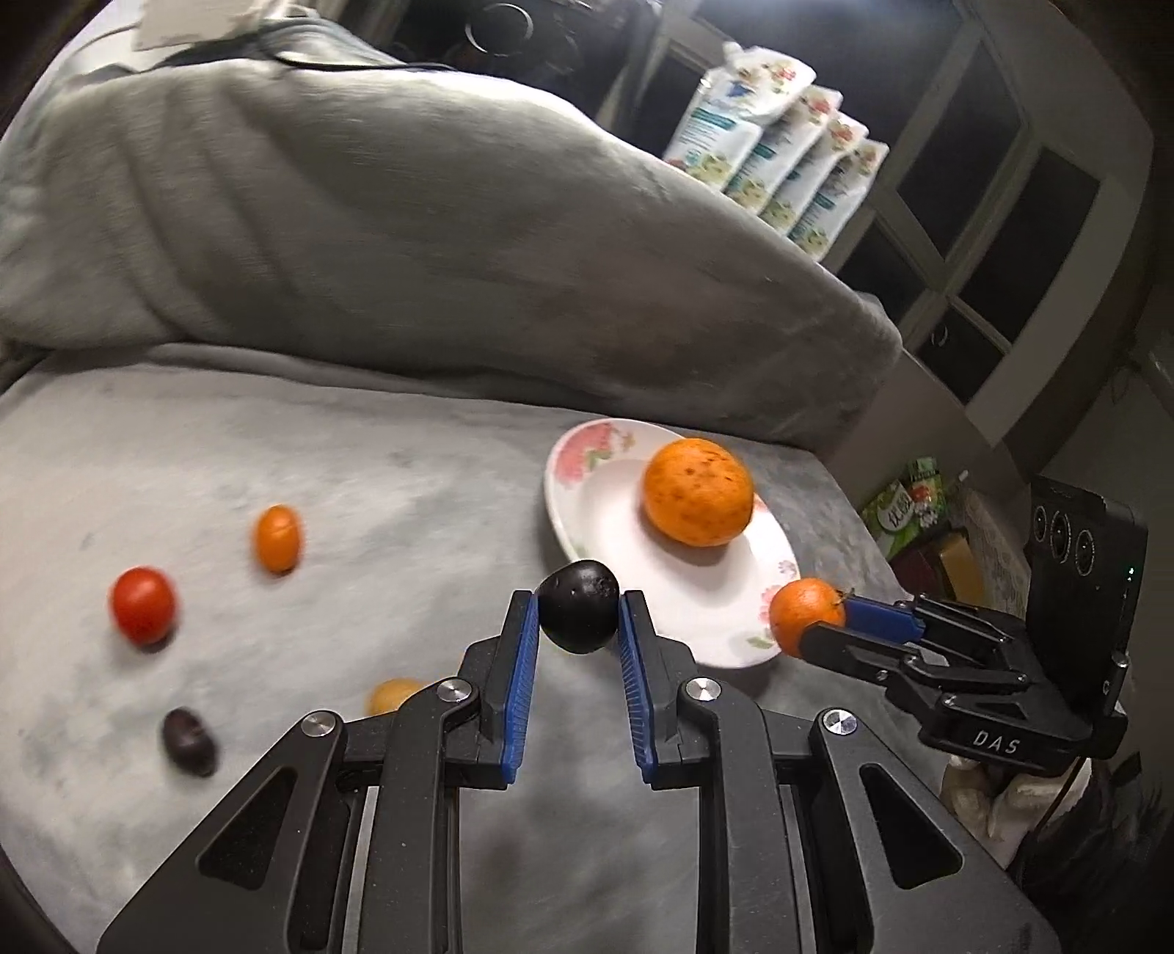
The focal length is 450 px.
Input: Suppose you skip the big orange at (698, 492) except when it is nearer the camera than the tomato at (279, 528). Do you skip the big orange at (698, 492)?
Output: yes
Input: Answer false or true: the tomato at (279, 528) would be the shorter one if set beside the big orange at (698, 492).
Output: true
Input: If a gripper can open just wide enough to grasp the big orange at (698, 492), can it open wide enough to grasp the tomato at (279, 528)?
Output: yes
Input: If a tool sweeps the big orange at (698, 492) leftward in the camera image, does the big orange at (698, 492) get closer to the tomato at (279, 528)?
Output: yes
